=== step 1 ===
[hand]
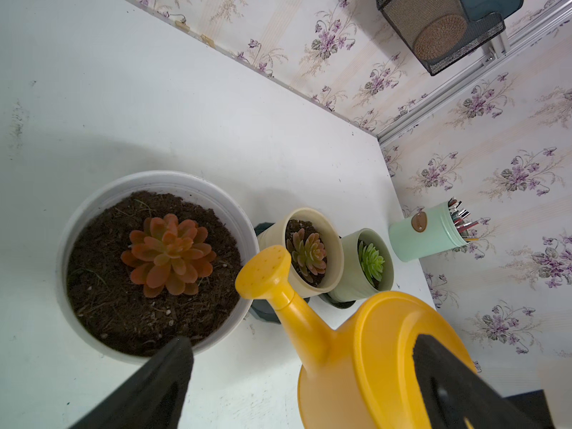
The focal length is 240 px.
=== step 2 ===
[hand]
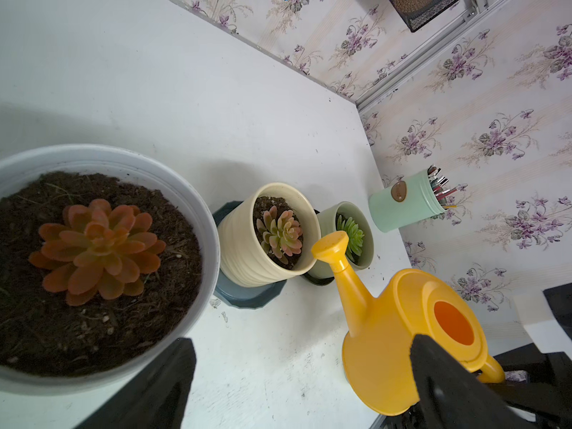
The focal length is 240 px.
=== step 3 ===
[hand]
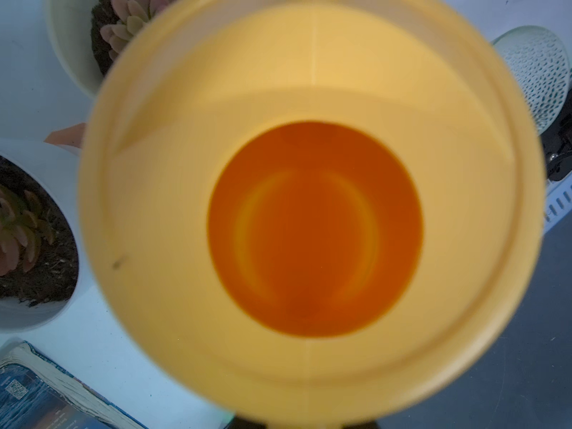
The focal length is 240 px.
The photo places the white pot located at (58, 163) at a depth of 0.179 meters.
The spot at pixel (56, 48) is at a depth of 0.162 meters.
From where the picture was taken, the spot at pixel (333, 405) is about 0.061 meters away.
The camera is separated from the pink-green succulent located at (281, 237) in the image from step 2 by 0.278 meters.
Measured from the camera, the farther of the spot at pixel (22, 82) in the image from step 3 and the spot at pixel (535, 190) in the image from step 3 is the spot at pixel (22, 82) in the image from step 3.
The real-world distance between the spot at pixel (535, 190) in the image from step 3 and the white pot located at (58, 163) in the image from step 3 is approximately 0.259 meters.
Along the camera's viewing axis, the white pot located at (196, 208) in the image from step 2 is 0.196 meters out.
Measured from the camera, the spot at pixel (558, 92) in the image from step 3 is 0.166 meters away.
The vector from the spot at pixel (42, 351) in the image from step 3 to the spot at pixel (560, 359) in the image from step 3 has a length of 0.730 meters.
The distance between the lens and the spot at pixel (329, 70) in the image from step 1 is 0.618 meters.
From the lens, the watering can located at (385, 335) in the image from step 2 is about 0.214 meters away.
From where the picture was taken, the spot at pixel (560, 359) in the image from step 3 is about 0.336 meters away.
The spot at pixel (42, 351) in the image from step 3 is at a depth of 0.336 meters.
